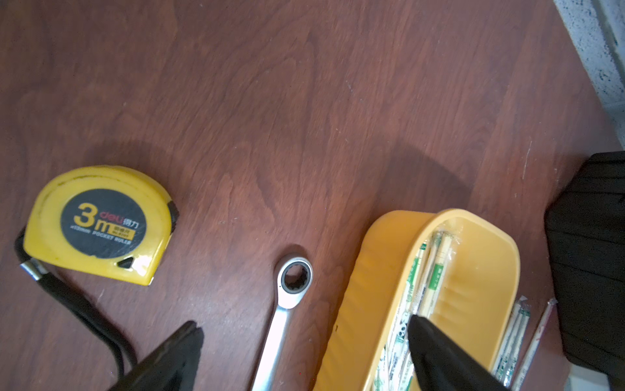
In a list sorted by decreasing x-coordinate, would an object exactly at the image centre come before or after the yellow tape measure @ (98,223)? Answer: before
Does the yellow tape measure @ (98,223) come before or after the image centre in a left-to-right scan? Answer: before
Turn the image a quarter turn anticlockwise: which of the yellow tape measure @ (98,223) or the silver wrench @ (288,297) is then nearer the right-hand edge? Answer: the silver wrench
